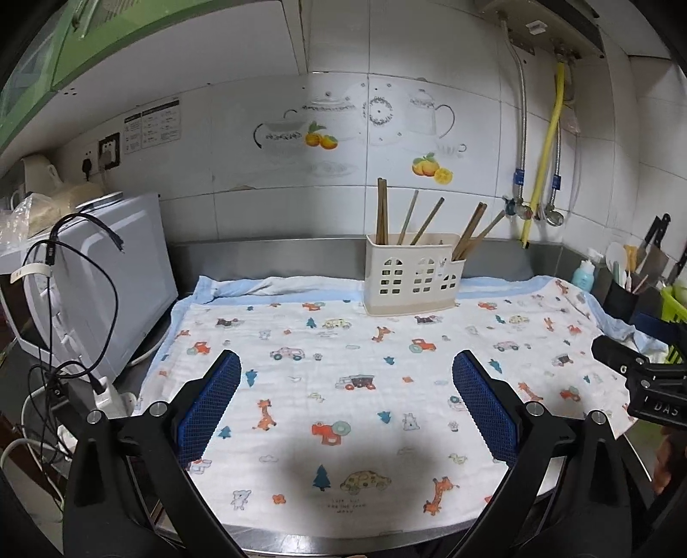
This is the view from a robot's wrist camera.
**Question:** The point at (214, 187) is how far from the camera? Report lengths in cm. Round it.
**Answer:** 50 cm.

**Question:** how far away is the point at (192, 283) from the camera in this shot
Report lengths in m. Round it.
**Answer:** 0.56 m.

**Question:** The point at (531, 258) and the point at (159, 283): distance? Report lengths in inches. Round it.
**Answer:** 37 in.

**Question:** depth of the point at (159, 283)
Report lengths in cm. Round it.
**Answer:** 43 cm.

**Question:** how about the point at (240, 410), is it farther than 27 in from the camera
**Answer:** Nope.

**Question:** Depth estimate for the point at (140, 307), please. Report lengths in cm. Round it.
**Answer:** 37 cm.

